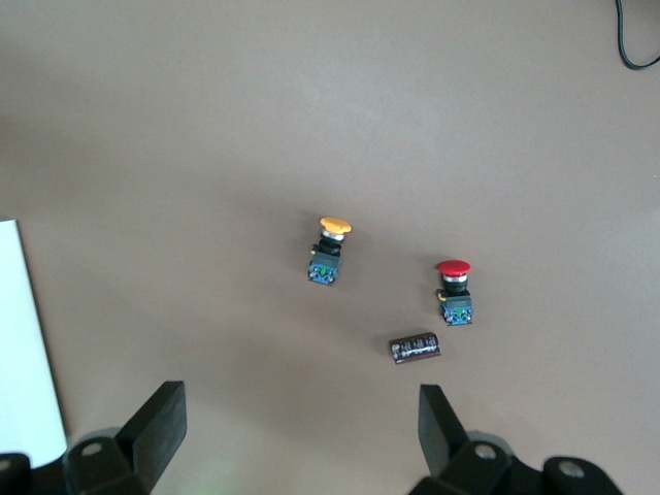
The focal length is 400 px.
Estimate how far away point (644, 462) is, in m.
0.567
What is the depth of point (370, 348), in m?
0.547
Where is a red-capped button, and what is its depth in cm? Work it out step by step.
Position in the image: (455, 267)
Edge pixels: (438, 268), (470, 268)
Apparent size = 470 − 438 = 32 px
Actual size ≈ 3.8 cm
Distance = focal length × actual size ÷ apparent size = 400 × 3.8 ÷ 32 = 47.5 cm
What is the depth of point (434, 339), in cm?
52.3
